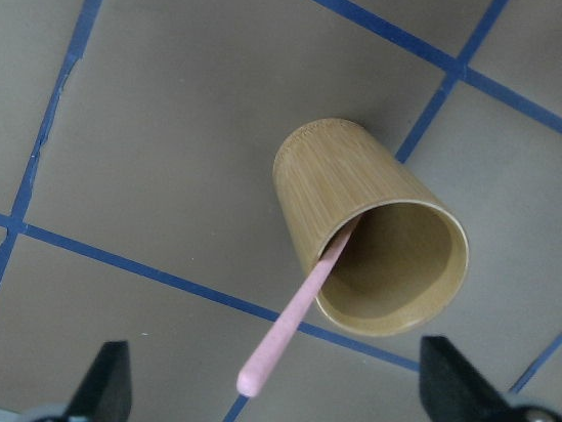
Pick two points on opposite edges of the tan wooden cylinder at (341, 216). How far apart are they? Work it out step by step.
Physical size ≈ 14.3 cm
Edges: (277, 152), (437, 312)
Size in the image = √((437 − 277)² + (312 − 152)²) = 226 px
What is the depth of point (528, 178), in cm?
36.2
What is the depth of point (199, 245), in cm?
36.7
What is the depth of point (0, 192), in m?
0.339
